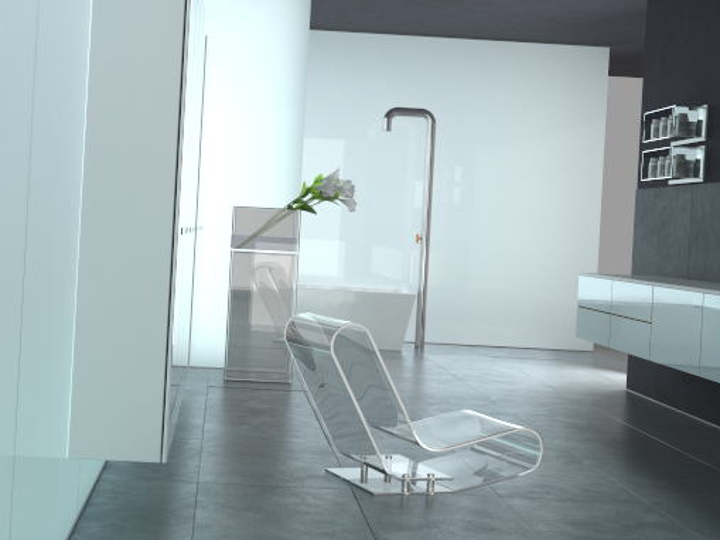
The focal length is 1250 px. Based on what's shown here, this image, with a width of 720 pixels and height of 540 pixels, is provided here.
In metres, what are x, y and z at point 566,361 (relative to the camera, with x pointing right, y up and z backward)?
(2.31, -1.02, -14.37)

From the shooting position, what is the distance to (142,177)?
4.97 m

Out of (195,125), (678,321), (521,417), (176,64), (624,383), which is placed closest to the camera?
(176,64)

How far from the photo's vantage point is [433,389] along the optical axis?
11.0m

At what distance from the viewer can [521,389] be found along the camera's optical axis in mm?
11378

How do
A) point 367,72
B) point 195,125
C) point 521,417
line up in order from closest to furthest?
point 195,125 < point 521,417 < point 367,72

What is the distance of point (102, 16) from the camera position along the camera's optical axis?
4925 millimetres

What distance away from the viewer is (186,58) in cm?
497

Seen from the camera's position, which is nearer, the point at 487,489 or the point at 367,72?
the point at 487,489

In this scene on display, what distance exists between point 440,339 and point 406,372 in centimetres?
346

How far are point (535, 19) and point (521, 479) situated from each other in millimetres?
8014

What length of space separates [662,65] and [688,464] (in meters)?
4.53

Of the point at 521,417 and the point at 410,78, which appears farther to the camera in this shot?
the point at 410,78

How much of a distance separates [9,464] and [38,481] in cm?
67

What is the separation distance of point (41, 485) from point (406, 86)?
11683 millimetres

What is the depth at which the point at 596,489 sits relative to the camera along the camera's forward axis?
6.96m

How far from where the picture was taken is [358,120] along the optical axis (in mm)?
15383

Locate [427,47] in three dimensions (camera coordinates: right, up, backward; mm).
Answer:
(829, 2741, -15448)

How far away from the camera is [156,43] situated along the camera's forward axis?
495 cm

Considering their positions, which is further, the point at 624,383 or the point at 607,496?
the point at 624,383

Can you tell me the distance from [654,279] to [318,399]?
4.04m

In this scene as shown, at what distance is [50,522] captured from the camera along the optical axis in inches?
179
